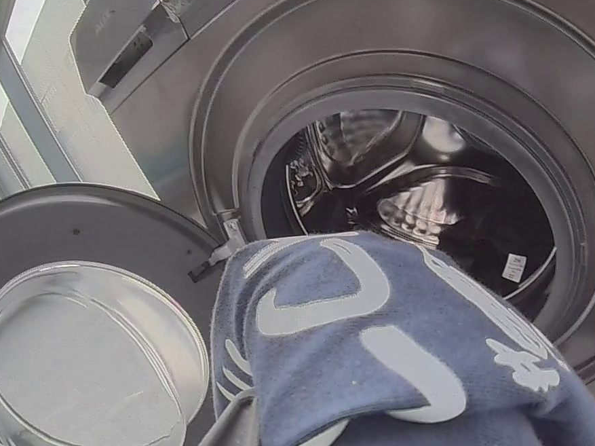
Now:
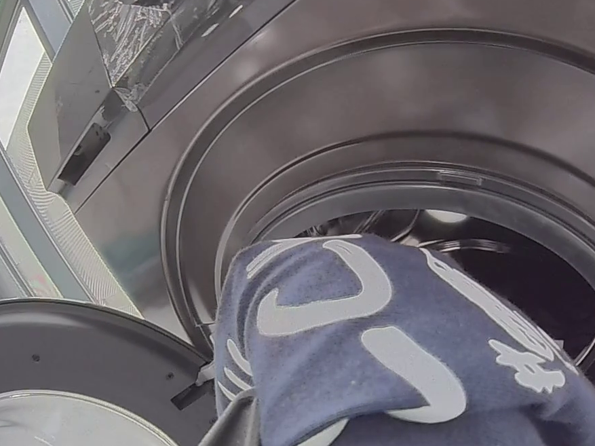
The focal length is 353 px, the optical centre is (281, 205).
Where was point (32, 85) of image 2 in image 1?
[47, 4]
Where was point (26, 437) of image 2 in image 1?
[61, 303]
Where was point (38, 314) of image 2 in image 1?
[77, 196]
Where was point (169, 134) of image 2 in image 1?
[205, 43]
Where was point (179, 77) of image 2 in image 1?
out of view
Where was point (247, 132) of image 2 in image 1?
[269, 44]
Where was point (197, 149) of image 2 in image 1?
[228, 56]
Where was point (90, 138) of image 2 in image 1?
[131, 47]
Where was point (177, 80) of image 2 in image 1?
out of view
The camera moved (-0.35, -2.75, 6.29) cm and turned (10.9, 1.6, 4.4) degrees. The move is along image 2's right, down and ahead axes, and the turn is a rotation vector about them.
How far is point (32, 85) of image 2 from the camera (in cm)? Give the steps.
Match in image 1: (47, 4)
Lens distortion: too large to triangulate
Estimated depth ≈ 159.1 cm
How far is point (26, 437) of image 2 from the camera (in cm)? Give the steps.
Match in image 1: (61, 303)
Lens distortion: too large to triangulate
Estimated depth ≈ 24.9 cm
